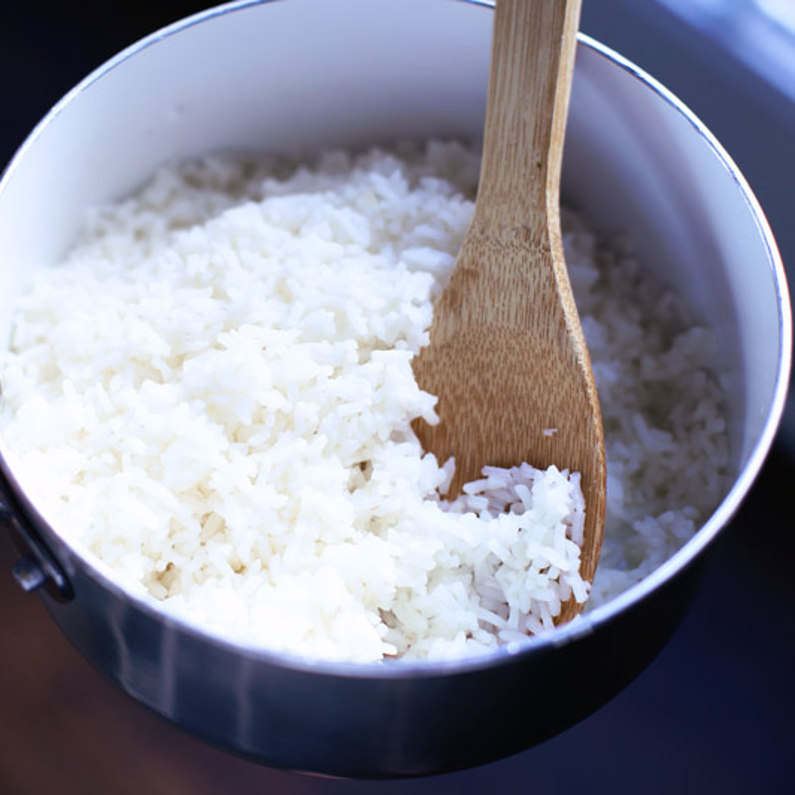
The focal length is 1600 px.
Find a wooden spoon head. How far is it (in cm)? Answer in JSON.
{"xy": [515, 372], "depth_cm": 33.9}
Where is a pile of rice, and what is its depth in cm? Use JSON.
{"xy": [315, 404], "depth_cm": 33.3}
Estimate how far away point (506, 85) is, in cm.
33.3
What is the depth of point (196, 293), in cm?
35.8
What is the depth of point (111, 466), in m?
0.335
